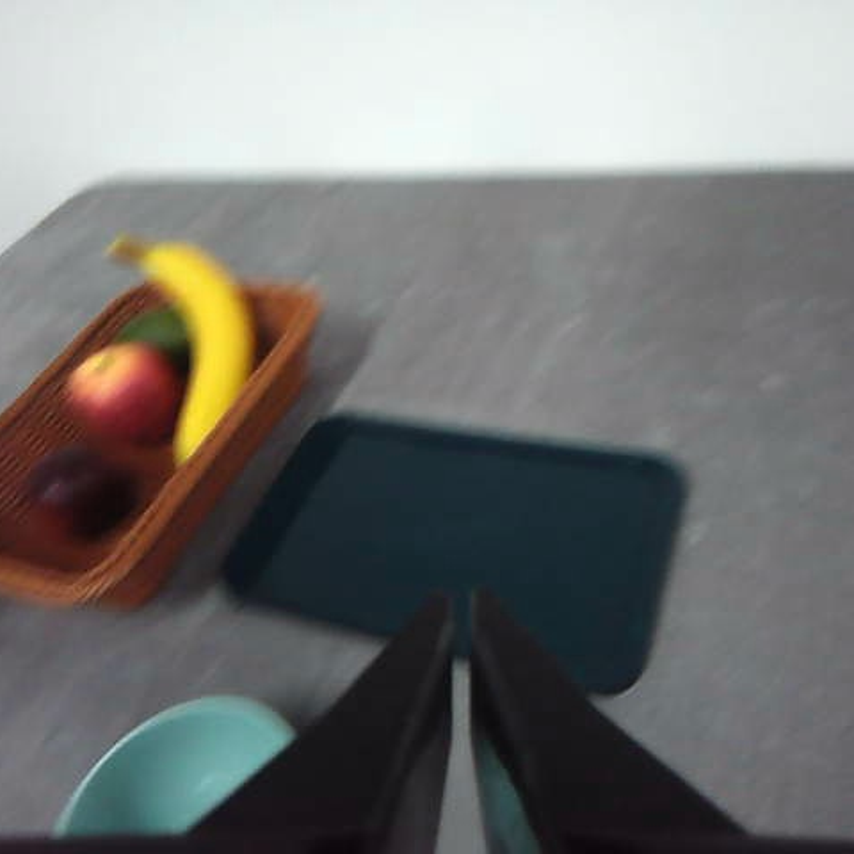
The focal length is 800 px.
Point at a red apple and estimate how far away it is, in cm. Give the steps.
Location: (125, 392)
Endpoints: (124, 344), (124, 440)
Size in the image = 440 - 344 = 96 px
Actual size ≈ 6.9 cm
Distance from the camera = focal length × actual size / size in the image = 800 × 6.9 / 96 = 57.5 cm
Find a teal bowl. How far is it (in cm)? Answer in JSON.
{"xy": [180, 764], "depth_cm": 39.8}
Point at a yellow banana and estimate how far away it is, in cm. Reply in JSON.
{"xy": [191, 280], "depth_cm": 60.9}
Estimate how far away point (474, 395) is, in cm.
57.9
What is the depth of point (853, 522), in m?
0.443
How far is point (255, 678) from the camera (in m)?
0.455
